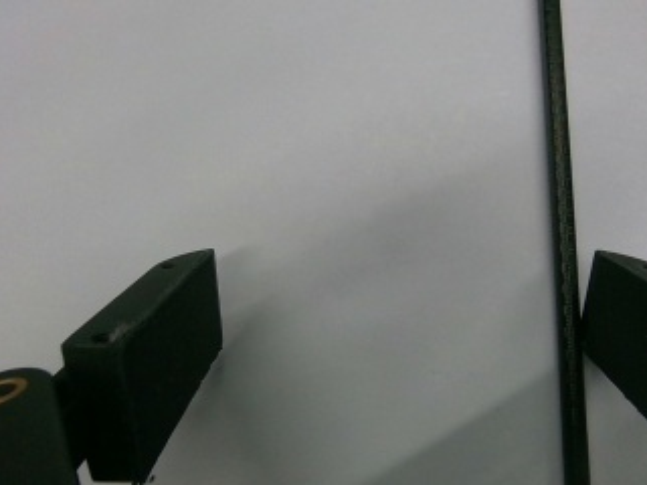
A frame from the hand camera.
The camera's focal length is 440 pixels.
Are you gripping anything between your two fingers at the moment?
No, nothing is gripped between my fingers, though a thin black rod lies right beside or against the right one.
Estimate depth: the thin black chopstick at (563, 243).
11.4 cm.
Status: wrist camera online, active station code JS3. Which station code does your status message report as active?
The active station code is JS3.
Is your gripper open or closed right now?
It is open.
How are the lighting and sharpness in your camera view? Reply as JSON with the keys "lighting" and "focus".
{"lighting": "dim, with soft shadows", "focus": "slightly soft"}
